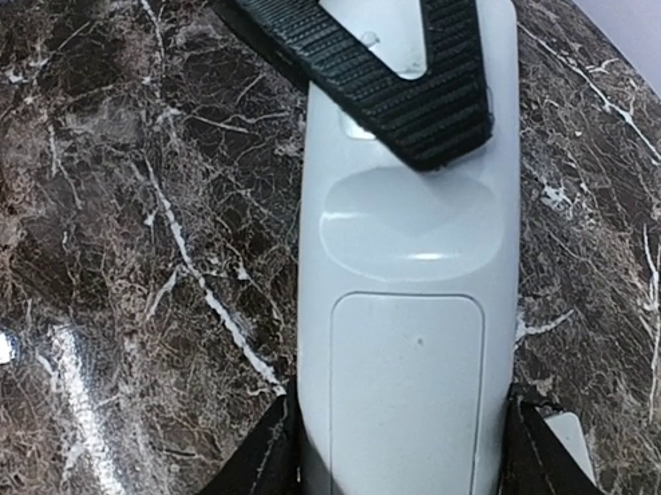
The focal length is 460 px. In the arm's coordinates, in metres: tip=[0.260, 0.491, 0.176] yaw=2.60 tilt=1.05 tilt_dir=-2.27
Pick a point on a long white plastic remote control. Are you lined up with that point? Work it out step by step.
Long white plastic remote control: at (407, 268)
Going straight down, the gripper lands at: (402, 419)
Error right in the image ≈ -0.008 m
Error up in the image ≈ 0.025 m
Image right, in the arm's axes = (cos(yaw), sin(yaw)) = (cos(2.60), sin(2.60)) = (-0.857, 0.516)
Image up, in the arm's axes = (-sin(yaw), cos(yaw)) = (-0.516, -0.857)
Move = error right · image right + error up · image up = -0.008 · (-0.857, 0.516) + 0.025 · (-0.516, -0.857) = (-0.006, -0.026) m
Target = tip + move = (0.260, 0.491) + (-0.006, -0.026) = (0.254, 0.465) m
Distance to move = √((-0.006)² + (-0.026)²) = 0.027 m
Lined up (within 0.02 m)? 0.027 ≥ 0.02, so no
